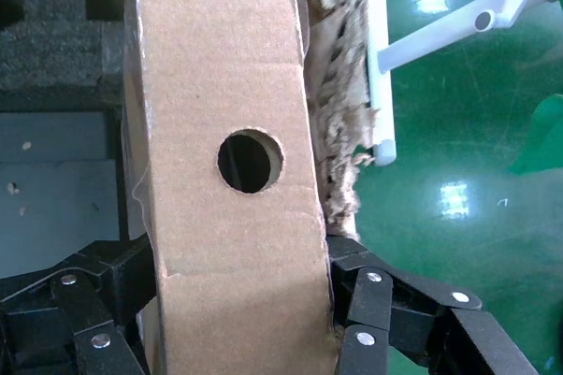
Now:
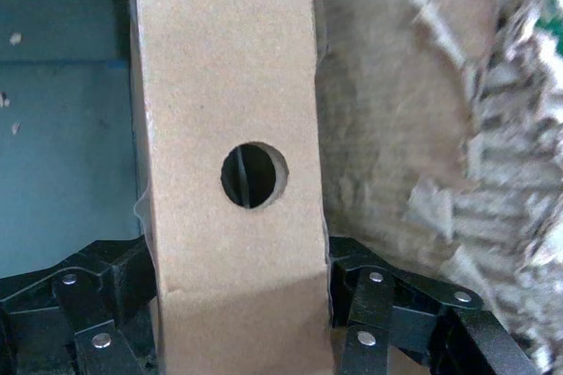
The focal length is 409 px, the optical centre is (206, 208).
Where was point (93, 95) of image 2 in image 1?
[87, 184]
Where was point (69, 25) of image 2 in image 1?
[69, 133]
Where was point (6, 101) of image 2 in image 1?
[16, 189]
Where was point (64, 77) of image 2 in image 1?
[64, 169]
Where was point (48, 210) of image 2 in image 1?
hidden
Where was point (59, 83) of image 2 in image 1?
[59, 175]
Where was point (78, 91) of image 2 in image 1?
[74, 180]
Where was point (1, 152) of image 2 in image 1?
[10, 230]
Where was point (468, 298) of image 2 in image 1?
on the gripper
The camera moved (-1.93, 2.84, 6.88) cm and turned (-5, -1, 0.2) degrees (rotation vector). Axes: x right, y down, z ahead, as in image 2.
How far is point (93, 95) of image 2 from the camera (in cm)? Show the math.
In image 1: (87, 184)
Lens distortion: small
Corrected for the turn = (87, 184) rotated by (5, 1, -0.2) degrees = (94, 149)
Parallax in y = 149 − 95 = 54 px
Pixels from centre = 149 − 208 = -59 px
Depth = (focal length × move down − pixels from centre × move ahead) ÷ parallax = (409 × 2.84 − (-59) × 6.88) ÷ 54 = (1161.56 − (-405.92)) ÷ 54 = 1567.48 ÷ 54 = 29.0 cm
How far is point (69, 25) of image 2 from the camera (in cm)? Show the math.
In image 1: (69, 133)
Lens distortion: small
Corrected for the turn = (69, 133) rotated by (5, 1, -0.2) degrees = (74, 96)
Parallax in y = 96 − 25 = 71 px
Pixels from centre = 96 − 208 = -112 px
Depth = (focal length × move down − pixels from centre × move ahead) ÷ parallax = (409 × 2.84 − (-112) × 6.88) ÷ 71 = (1161.56 − (-770.56)) ÷ 71 = 1932.12 ÷ 71 = 27.2 cm
